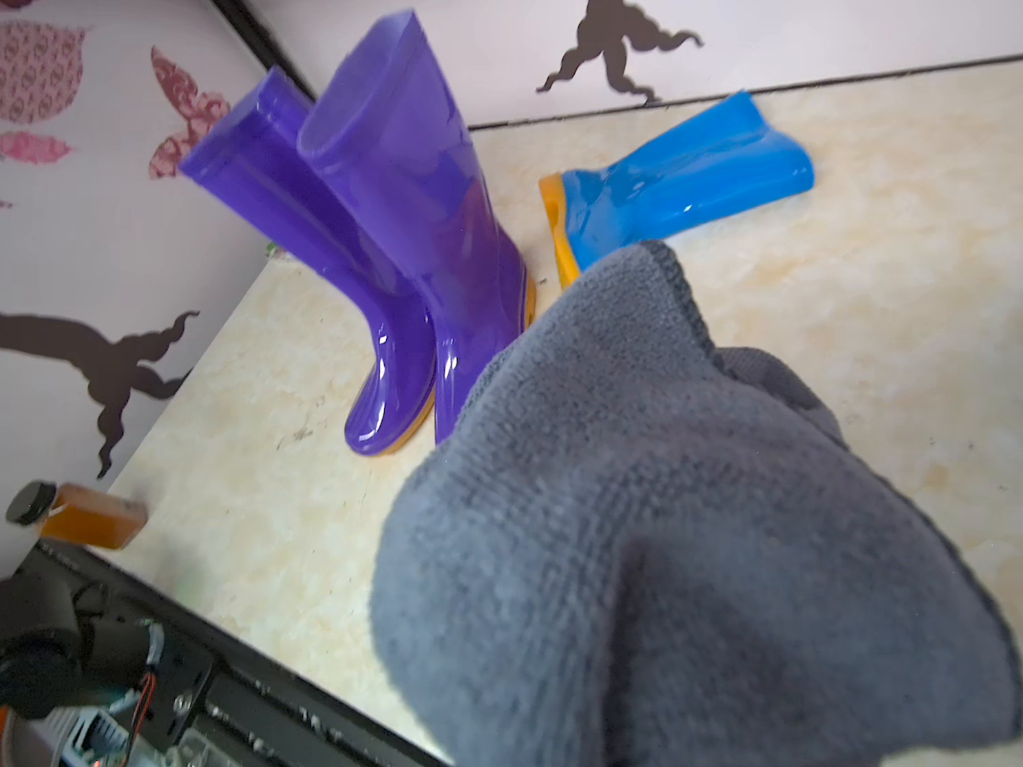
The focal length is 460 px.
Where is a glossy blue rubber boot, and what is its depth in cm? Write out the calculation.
Location: (723, 165)
Endpoints: (552, 229), (787, 135)
Size in pixels = sqrt((787 - 552)**2 + (229 - 135)**2) = 253 px
Actual size ~ 27.6 cm
Depth = focal length * actual size / size in pixels = 460 * 27.6 / 253 = 50.2 cm
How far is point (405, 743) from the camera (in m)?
0.35
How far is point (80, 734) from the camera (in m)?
0.42
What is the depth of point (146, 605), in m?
0.49
